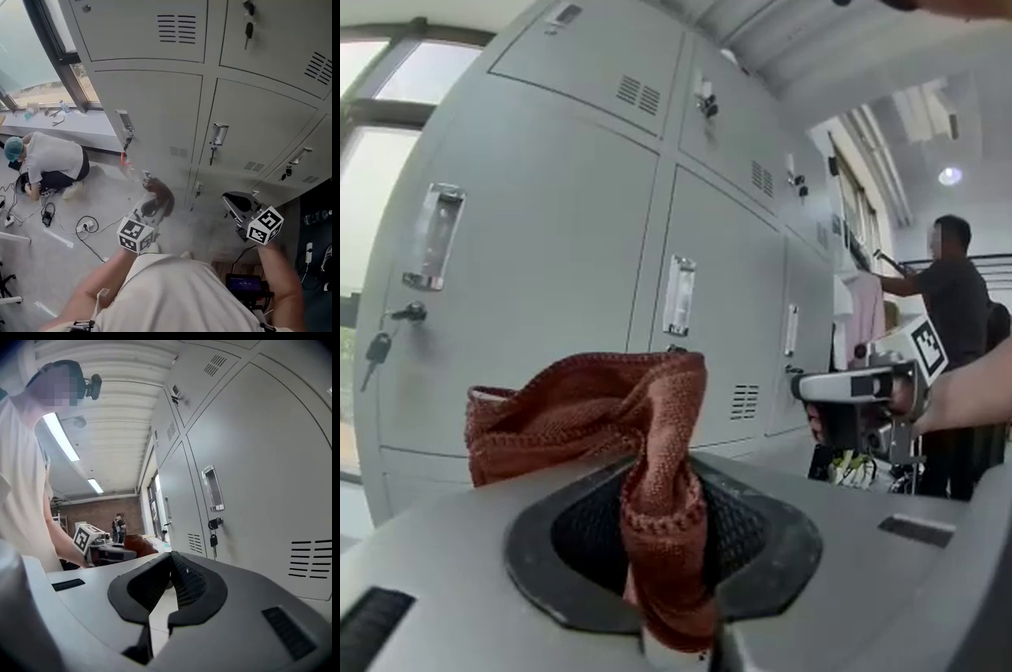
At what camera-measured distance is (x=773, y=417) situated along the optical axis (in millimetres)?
478

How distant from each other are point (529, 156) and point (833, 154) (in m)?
3.469

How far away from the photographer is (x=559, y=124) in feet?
0.712

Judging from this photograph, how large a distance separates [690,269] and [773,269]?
0.219 m

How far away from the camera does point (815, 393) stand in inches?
8.87

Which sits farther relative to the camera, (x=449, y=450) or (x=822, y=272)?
(x=822, y=272)

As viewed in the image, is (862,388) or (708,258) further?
(708,258)

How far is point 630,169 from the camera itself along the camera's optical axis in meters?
0.277

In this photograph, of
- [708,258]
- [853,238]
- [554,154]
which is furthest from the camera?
[853,238]

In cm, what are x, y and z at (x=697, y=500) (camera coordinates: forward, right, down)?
(7.1, 0.8, 5.4)

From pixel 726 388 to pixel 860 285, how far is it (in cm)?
131.8

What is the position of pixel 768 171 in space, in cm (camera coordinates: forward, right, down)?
(46.9, 21.2, -36.5)

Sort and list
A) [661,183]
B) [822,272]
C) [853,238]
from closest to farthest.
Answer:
[661,183] < [822,272] < [853,238]

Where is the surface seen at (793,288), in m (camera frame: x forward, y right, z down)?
(0.514, 0.263, -0.105)

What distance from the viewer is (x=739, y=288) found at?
402mm

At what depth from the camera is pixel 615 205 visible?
0.878 ft

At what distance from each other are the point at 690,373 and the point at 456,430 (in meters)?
0.246

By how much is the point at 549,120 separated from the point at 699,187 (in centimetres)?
23.2

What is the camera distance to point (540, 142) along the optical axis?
207 mm

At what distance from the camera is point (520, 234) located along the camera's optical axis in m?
0.207

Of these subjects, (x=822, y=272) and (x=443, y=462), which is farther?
(x=822, y=272)

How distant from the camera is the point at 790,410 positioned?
1.710ft

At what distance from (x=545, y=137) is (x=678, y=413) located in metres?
0.324
